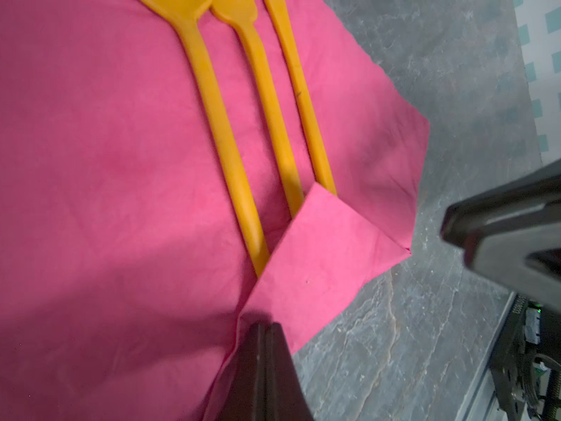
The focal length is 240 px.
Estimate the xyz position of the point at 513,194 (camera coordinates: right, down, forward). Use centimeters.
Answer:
(8.7, -0.6, 9.5)

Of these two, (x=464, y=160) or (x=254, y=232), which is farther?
(x=464, y=160)

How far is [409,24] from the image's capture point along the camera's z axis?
193 millimetres

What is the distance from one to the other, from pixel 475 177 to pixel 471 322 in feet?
0.43

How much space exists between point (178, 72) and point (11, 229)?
0.07 m

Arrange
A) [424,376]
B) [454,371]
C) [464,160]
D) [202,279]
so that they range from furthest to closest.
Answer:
1. [464,160]
2. [454,371]
3. [424,376]
4. [202,279]

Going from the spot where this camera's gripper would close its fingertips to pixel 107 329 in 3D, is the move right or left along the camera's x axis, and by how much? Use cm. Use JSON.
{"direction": "left", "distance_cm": 4.6}

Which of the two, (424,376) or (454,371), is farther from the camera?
(454,371)

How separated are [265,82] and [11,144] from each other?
8.5 centimetres

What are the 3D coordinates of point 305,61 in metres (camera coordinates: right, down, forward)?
(0.012, -0.072, 0.120)

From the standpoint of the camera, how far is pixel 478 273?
0.09m

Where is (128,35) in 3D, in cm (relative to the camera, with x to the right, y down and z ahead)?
(-5.1, -5.5, 7.4)

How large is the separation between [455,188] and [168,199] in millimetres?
245

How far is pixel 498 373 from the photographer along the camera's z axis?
24.5cm

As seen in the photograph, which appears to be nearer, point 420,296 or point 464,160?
point 420,296

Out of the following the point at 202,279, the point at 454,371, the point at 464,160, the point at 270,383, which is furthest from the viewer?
the point at 464,160

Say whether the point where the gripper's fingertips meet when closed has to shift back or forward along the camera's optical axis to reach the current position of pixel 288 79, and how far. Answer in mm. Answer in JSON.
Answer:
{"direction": "forward", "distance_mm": 18}

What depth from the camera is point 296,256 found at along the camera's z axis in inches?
3.95

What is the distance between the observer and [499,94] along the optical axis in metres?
0.32

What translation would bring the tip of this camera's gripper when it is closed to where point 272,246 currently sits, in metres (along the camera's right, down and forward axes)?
(0.004, -0.033, 0.009)

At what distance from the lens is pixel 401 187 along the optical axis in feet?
0.53

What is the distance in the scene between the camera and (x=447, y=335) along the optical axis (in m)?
0.20

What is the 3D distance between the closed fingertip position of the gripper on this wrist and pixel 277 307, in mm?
12

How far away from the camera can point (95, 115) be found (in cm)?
6.9

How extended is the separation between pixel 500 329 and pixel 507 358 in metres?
0.03

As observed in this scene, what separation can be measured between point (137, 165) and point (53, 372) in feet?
0.19

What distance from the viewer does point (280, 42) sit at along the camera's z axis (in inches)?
4.36
